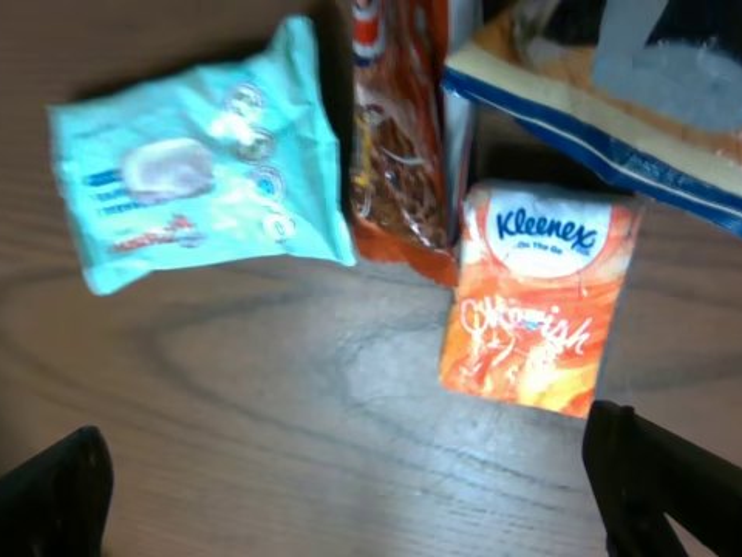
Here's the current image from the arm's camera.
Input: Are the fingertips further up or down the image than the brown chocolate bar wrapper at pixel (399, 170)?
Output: Down
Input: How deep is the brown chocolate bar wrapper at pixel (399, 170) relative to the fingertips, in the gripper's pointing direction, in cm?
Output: 8.4cm
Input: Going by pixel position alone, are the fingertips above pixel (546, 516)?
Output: Yes
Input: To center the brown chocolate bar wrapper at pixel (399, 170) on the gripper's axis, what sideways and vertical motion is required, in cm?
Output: Right by 2.1cm, up by 3.6cm
